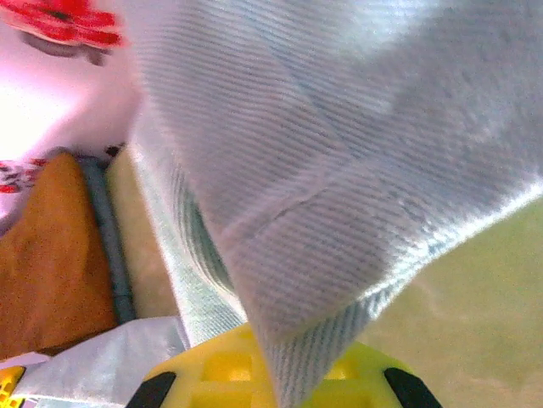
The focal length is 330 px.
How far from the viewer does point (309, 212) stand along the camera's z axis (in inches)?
2.59

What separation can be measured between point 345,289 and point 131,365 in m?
0.34

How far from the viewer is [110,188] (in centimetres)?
48.8

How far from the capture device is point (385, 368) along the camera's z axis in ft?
0.21

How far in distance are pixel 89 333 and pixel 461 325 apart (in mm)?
409

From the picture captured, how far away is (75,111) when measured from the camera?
402mm

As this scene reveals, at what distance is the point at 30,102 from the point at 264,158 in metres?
0.42

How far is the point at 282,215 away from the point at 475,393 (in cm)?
17.8

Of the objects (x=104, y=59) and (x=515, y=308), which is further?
(x=104, y=59)

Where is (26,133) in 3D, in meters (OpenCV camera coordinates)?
(-0.311, -0.089, 0.411)

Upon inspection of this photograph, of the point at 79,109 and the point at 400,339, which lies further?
the point at 79,109

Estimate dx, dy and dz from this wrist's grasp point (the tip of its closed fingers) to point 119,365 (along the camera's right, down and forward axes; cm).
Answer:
(-15.9, 12.6, 23.9)

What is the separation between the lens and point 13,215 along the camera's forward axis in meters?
0.59

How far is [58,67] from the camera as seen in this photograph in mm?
339

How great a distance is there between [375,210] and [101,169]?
20.55 inches

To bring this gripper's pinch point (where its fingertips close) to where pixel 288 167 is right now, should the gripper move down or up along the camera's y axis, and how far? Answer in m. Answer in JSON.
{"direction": "up", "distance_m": 0.044}

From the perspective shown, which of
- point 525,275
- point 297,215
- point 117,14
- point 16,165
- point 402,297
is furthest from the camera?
point 16,165

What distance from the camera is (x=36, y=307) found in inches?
18.88

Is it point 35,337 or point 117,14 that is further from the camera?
point 35,337

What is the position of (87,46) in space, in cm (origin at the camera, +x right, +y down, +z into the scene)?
(-18.6, -15.8, 32.6)

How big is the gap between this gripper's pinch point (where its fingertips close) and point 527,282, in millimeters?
137

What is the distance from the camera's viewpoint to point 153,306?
15.95 inches

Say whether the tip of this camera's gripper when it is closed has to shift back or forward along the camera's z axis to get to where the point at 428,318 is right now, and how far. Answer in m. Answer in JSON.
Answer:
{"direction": "forward", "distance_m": 0.096}

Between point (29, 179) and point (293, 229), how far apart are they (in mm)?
580

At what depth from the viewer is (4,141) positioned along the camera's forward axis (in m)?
0.41

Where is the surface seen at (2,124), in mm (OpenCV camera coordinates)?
(-321, -94, 386)

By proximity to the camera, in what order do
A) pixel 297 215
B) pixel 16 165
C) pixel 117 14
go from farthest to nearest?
pixel 16 165, pixel 117 14, pixel 297 215
